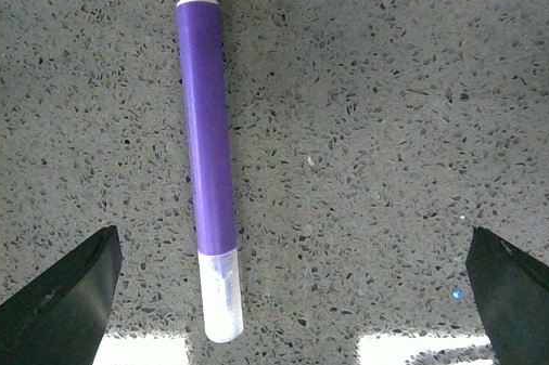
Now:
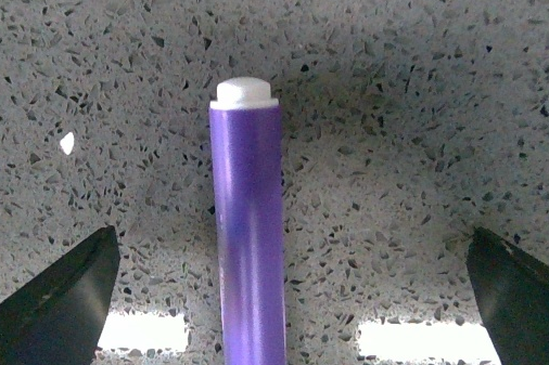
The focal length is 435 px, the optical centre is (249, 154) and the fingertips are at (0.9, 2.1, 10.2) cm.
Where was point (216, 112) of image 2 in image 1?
[179, 7]
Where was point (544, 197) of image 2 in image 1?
[388, 61]
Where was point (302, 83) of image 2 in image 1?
out of view
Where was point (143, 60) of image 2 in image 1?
out of view
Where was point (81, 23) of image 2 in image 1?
out of view
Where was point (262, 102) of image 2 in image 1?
out of view
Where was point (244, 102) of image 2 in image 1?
out of view
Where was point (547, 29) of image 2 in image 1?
out of view
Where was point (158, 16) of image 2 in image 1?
out of view
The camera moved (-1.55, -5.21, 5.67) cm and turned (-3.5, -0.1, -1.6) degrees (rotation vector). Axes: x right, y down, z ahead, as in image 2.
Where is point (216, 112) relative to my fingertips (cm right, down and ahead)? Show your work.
Same point in image 1: (179, 7)
Lens distortion: small
With the camera's turn undone = (179, 7) rotated by (3.5, 0.1, 1.6) degrees = (183, -25)
Shift in y = -25 - 112 = -137 px
Pixels from centre = -25 - 154 = -179 px
Depth = (focal length * move down - pixels from centre * move ahead) / shift = (435 * (-5.21) - (-179) * 5.67) / (-137) = (-2266.35 - (-1014.93)) / (-137) = -1251.42 / (-137) = 9.1 cm
Right of the camera = (x - centre x) * depth / focal length = (216 - 249) * 9.1 / 435 = -0.7 cm
Down from the camera = (y - centre y) * depth / focal length = (112 - 154) * 9.1 / 435 = -0.9 cm
Offset = (right, down, depth) - fingertips = (-0.7, -0.9, 9.1) - (0.9, 2.1, 10.2) = (-1.6, -3.0, -1.1) cm
Between the fingers? no
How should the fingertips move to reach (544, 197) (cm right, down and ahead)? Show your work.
Same point in image 1: (388, 61)
Lens distortion: small
With the camera's turn undone = (388, 61) rotated by (3.5, 0.1, 1.6) degrees = (394, 37)
Shift in y = 37 - 197 = -160 px
Pixels from centre = 37 - 154 = -117 px
Depth = (focal length * move down - pixels from centre * move ahead) / shift = (435 * (-5.21) - (-117) * 5.67) / (-160) = (-2266.35 - (-663.39)) / (-160) = -1602.96 / (-160) = 10.0 cm
Right of the camera = (x - centre x) * depth / focal length = (544 - 249) * 10.0 / 435 = 6.8 cm
Down from the camera = (y - centre y) * depth / focal length = (197 - 154) * 10.0 / 435 = 1.0 cm
Offset = (right, down, depth) - fingertips = (6.8, 1.0, 10.0) - (0.9, 2.1, 10.2) = (5.9, -1.1, -0.2) cm
Between the fingers? no
